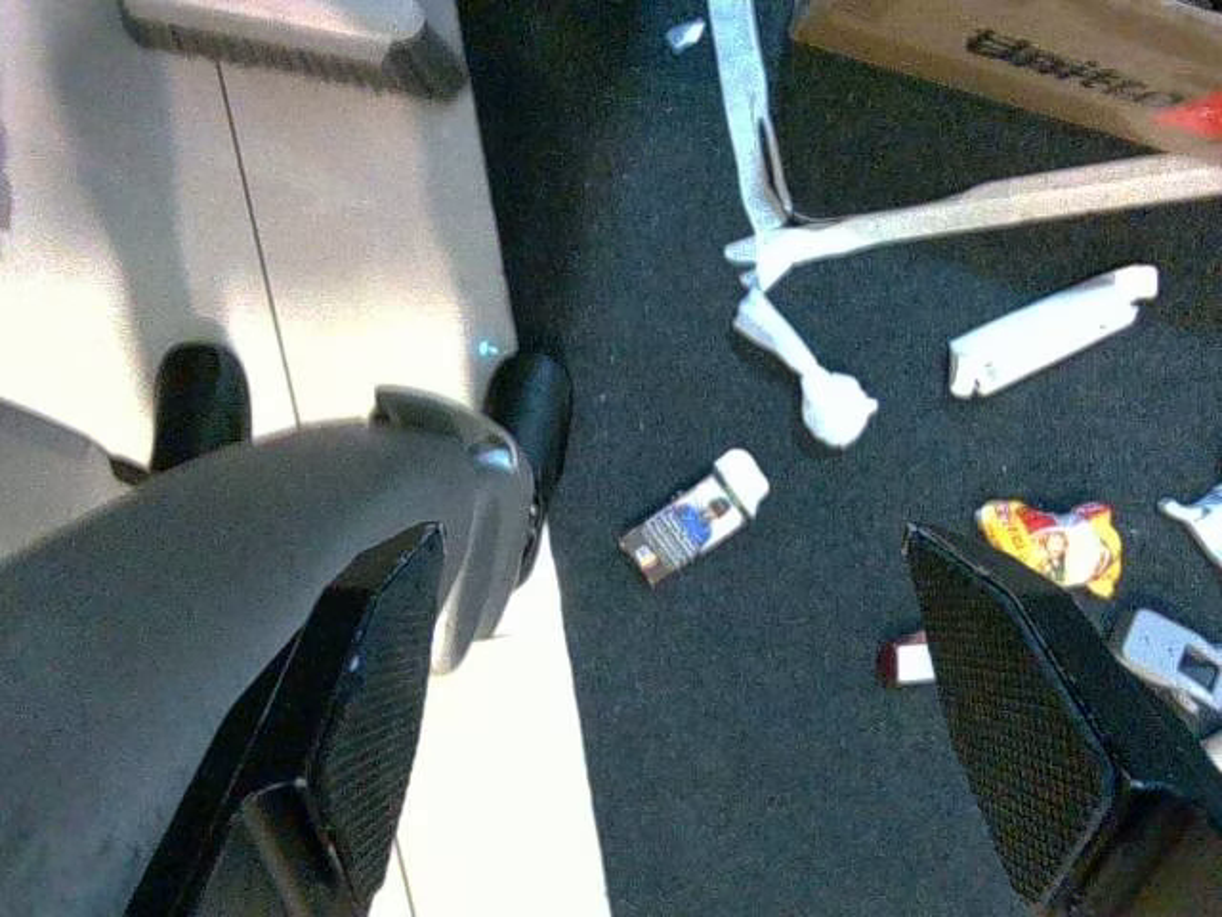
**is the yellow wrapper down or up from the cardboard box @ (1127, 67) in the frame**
down

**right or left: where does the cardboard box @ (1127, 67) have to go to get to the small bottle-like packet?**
left

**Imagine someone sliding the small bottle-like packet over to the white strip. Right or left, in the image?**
right

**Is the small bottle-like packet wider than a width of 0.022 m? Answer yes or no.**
Yes

